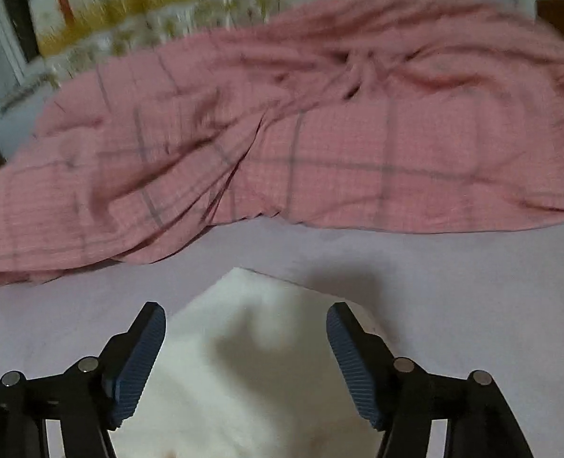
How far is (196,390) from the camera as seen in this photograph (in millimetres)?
199

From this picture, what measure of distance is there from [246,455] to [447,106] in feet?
1.276

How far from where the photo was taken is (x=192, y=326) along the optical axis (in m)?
0.245

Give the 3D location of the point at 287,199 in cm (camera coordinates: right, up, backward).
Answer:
(0.6, 3.4, -33.2)

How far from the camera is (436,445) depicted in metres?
0.153

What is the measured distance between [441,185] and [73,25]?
942mm

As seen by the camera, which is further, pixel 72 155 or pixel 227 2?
pixel 227 2

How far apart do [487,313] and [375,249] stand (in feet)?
0.462

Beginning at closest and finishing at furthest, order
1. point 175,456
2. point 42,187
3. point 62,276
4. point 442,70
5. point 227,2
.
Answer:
point 175,456 < point 42,187 < point 442,70 < point 62,276 < point 227,2

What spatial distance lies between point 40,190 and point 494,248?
544mm

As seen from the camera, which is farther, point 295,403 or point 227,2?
point 227,2

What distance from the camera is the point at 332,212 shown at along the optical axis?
32.1 cm

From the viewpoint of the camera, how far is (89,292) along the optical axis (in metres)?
0.321

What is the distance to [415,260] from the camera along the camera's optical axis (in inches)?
11.04

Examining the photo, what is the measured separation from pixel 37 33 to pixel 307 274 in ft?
3.288

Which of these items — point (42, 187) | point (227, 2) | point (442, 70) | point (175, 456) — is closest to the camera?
point (175, 456)

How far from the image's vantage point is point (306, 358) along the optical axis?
0.687 ft

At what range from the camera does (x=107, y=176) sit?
0.951 ft

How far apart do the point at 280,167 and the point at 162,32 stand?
0.690m

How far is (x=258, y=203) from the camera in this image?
1.136 ft

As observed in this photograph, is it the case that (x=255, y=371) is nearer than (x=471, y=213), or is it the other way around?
(x=255, y=371)

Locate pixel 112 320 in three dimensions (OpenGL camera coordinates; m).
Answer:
(-0.195, -0.109, -0.285)

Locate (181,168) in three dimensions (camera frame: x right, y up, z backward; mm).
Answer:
(-123, 76, -341)
